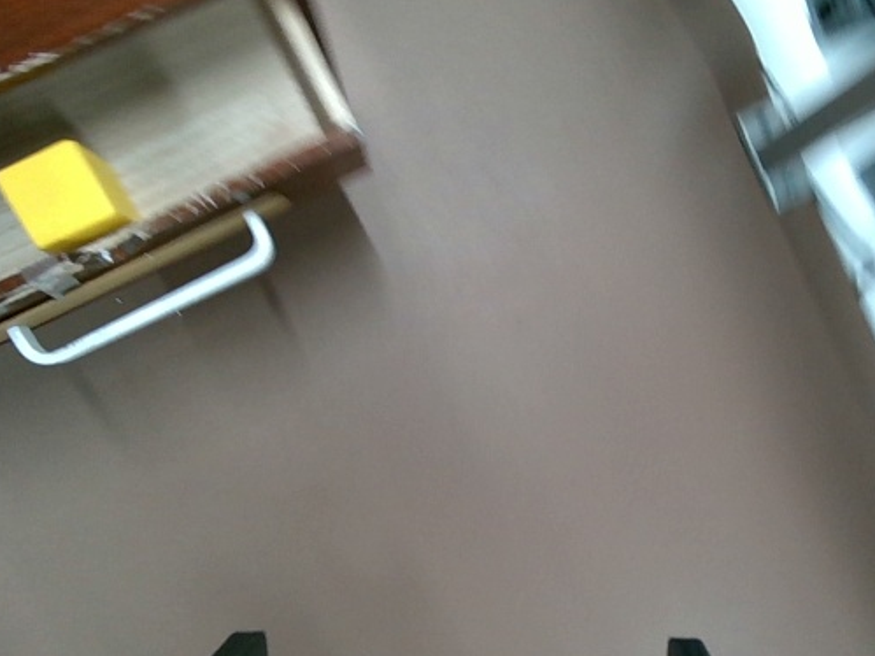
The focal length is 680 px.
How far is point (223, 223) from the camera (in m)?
0.435
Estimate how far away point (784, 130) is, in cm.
51.7
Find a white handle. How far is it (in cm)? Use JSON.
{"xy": [258, 256], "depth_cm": 43.7}
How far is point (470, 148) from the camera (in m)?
0.594
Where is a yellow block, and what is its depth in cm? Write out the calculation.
Pixel: (67, 195)
Opposite edges: (41, 149), (88, 243)
Span in pixels = sqrt((88 - 41)^2 + (243 - 149)^2) = 105 px
Physical span ≈ 5.9 cm
Depth = focal length * physical span / span in pixels = 680 * 5.9 / 105 = 38.2 cm
